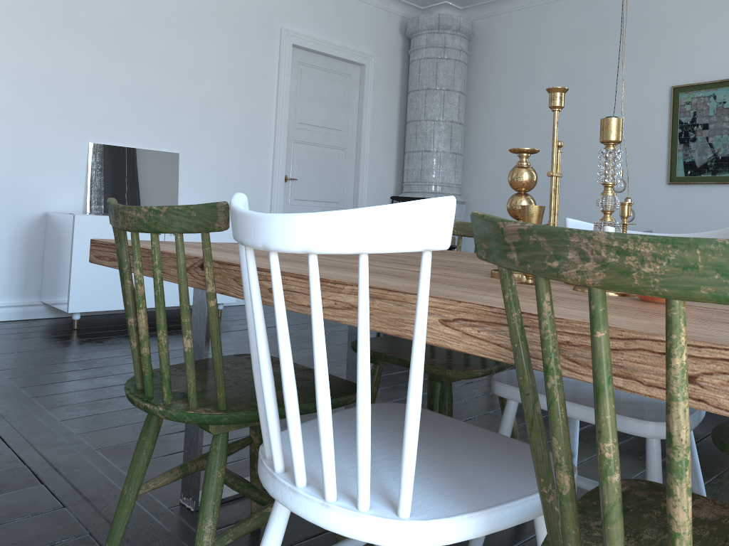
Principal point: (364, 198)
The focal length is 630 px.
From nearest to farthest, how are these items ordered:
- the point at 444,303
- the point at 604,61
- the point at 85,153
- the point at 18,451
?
the point at 444,303, the point at 18,451, the point at 85,153, the point at 604,61

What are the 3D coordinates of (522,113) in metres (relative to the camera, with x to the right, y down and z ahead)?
(1.57, -0.84, 6.21)

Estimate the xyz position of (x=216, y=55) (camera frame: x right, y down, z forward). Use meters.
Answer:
(-1.22, -1.19, 5.19)

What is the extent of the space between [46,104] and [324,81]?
2.56m

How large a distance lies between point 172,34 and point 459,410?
366 cm

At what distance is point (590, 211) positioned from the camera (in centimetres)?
564

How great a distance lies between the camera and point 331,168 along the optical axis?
614 cm

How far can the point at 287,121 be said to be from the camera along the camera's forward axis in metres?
5.66

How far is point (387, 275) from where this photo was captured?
108 cm

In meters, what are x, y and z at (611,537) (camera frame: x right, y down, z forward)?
(0.22, 0.30, 0.56)

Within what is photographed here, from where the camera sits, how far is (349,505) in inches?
31.7

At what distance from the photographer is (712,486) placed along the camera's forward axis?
2030mm

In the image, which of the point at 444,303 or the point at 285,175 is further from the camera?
the point at 285,175

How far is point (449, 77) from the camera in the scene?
632cm

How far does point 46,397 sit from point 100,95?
2.59 meters

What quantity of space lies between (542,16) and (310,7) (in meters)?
2.26

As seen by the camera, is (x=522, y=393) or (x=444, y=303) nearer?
(x=522, y=393)

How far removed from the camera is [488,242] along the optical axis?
2.18 ft

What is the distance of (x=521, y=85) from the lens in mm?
6241

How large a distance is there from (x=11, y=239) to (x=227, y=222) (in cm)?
374

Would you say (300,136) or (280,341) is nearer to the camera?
(280,341)

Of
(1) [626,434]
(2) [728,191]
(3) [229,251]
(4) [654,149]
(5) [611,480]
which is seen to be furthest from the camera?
(4) [654,149]

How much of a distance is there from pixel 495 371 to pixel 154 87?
13.0 ft
